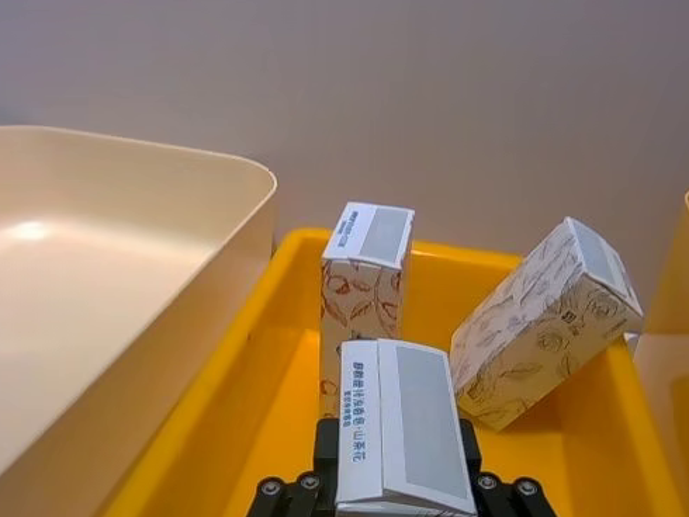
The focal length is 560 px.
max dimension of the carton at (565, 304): 106 mm
